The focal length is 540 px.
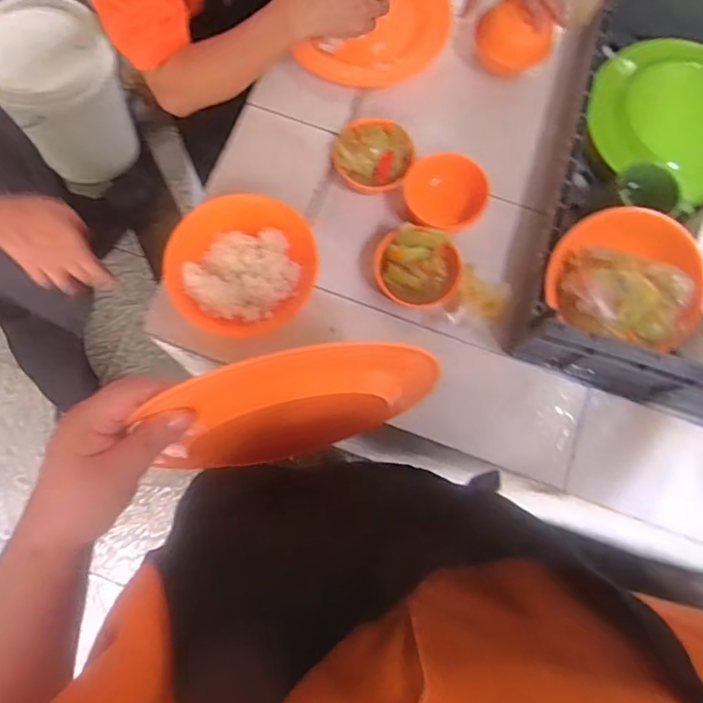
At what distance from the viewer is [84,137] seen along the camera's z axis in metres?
1.39

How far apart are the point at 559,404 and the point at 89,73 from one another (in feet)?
4.29

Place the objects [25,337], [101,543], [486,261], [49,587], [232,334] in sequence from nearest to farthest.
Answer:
[49,587], [232,334], [486,261], [25,337], [101,543]

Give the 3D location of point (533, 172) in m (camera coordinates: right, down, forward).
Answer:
(0.265, -0.262, 0.776)

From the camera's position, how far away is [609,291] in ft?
2.06

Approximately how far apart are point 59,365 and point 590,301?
1055mm

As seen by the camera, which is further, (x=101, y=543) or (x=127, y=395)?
(x=101, y=543)

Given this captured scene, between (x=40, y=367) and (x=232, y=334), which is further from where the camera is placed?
(x=40, y=367)

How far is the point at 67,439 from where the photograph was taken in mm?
326

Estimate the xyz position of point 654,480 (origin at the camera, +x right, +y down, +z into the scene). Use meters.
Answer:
(0.359, 0.151, 0.643)

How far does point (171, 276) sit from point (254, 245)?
106 mm

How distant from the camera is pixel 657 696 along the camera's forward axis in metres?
0.23

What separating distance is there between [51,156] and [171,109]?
2.783 feet

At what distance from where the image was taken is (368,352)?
398mm

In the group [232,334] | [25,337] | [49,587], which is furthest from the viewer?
[25,337]

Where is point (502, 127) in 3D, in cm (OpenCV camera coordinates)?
(23.8, -35.6, 83.7)

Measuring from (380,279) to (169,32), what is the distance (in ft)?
1.29

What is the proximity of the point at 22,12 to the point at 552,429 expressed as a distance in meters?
1.50

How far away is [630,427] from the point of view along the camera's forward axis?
2.142 feet

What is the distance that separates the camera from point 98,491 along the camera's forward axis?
1.091 feet

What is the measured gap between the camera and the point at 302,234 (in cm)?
62.2

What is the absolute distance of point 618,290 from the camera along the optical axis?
636 mm
